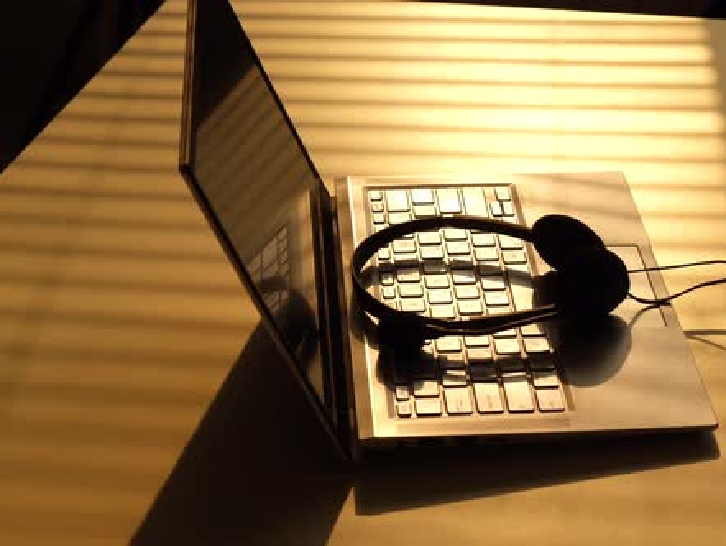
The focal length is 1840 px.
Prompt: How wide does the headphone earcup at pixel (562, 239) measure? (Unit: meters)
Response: 0.05 m.

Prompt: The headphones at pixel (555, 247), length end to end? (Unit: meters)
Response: 0.18 m.

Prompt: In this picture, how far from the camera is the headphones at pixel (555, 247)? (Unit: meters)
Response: 1.25 m.

